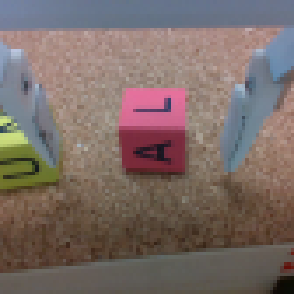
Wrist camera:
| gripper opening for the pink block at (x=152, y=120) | 33 millimetres |
